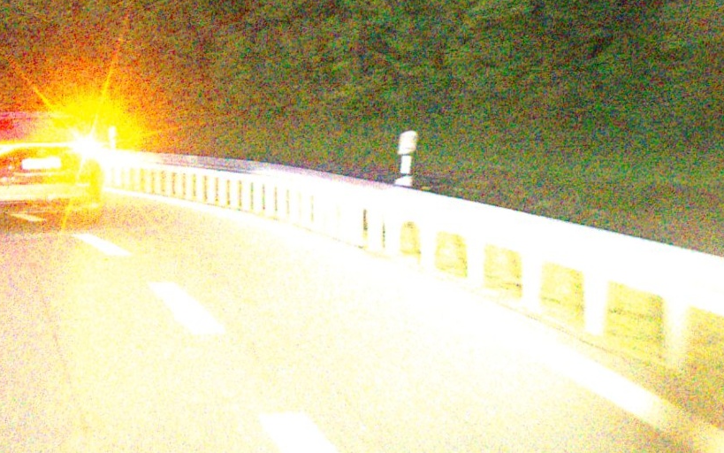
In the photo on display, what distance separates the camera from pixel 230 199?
933 inches

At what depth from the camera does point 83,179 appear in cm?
1918

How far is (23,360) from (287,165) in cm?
1362

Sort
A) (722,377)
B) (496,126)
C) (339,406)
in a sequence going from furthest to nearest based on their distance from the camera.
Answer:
(496,126)
(722,377)
(339,406)

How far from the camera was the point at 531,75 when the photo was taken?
21.4m

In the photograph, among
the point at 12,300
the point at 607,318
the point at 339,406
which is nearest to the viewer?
the point at 339,406

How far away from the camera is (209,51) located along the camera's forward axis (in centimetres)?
3562

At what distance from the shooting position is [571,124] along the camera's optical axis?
20253 millimetres

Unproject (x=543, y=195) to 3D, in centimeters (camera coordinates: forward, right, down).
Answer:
(1645, 207, -33)

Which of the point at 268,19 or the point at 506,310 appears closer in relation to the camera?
the point at 506,310

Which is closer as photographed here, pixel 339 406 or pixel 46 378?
pixel 339 406

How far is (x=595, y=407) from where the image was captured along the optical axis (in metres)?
7.84

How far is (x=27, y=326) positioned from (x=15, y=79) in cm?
3315

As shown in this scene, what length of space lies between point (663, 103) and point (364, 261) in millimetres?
5158

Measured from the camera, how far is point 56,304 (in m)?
12.3

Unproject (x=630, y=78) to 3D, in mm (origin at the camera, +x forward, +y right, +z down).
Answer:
(18844, 3532, -1863)

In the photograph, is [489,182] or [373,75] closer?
[489,182]

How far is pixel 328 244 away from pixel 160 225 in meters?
4.43

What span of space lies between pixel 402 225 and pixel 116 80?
79.9 feet

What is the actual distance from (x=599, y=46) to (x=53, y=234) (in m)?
8.62

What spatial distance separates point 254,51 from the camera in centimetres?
3297

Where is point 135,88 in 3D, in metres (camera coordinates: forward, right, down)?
(37.55, -6.01, -3.49)

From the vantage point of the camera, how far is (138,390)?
27.4ft
